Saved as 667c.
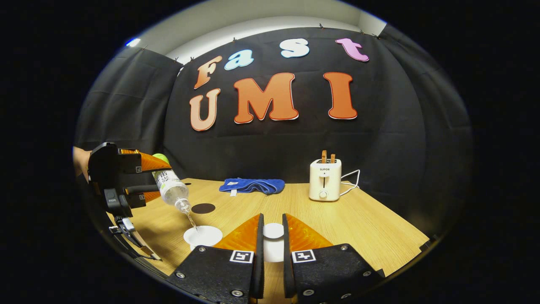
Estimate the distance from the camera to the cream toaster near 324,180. 17.5 inches
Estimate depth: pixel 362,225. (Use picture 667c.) 9.7 inches
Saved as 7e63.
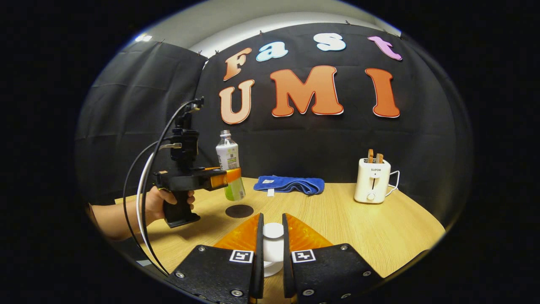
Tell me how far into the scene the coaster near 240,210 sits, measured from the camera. 16.4 inches
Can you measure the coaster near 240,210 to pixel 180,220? 9.5 inches
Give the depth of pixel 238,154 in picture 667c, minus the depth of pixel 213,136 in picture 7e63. -4.9 inches
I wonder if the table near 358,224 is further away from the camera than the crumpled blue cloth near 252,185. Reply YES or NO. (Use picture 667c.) NO
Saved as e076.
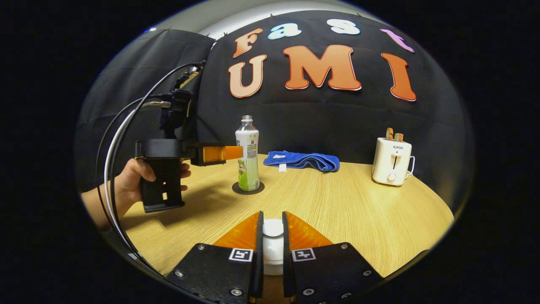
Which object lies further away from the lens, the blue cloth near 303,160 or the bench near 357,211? The blue cloth
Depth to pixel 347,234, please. 6.7 inches
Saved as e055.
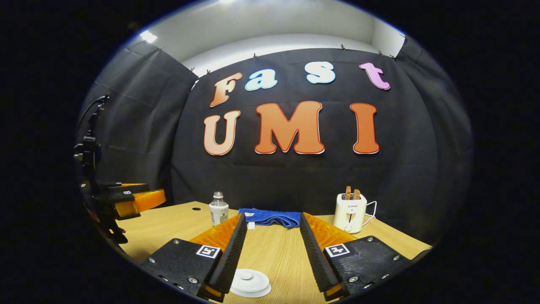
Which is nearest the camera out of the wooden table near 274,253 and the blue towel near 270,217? The wooden table
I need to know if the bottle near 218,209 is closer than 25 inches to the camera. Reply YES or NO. YES
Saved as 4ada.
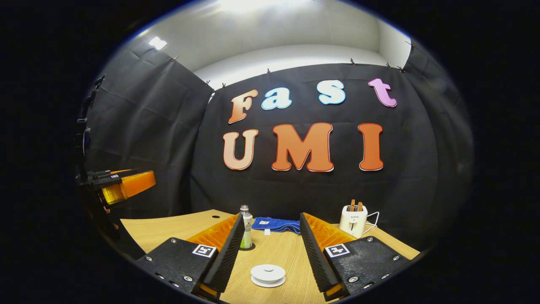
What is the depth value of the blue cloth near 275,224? 26.8 inches
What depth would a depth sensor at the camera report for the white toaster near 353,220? 16.4 inches
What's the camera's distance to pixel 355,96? 27.0 inches
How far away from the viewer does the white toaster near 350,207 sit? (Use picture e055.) 14.7 inches
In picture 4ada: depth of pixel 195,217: 27.5 inches
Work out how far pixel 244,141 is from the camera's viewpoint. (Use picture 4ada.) 36.4 inches
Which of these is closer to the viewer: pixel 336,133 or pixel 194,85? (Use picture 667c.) Pixel 336,133
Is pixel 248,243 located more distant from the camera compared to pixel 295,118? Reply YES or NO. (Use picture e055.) NO
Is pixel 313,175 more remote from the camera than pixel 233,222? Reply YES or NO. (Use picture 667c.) YES
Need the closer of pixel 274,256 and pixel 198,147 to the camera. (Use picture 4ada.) Pixel 274,256
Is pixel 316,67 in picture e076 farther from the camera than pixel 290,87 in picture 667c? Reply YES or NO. NO
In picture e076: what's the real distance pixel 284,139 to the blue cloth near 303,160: 7.4 inches
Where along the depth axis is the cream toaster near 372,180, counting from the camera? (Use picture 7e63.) 13.5 inches
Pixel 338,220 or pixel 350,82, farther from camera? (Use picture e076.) Pixel 350,82
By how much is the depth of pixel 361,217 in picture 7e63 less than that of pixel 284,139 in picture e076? 15.4 inches
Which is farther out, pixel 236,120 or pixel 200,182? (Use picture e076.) Pixel 236,120
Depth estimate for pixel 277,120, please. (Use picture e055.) 27.6 inches
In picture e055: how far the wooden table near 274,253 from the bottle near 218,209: 9.3 inches
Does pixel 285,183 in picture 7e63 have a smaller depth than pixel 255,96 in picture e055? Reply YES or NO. YES
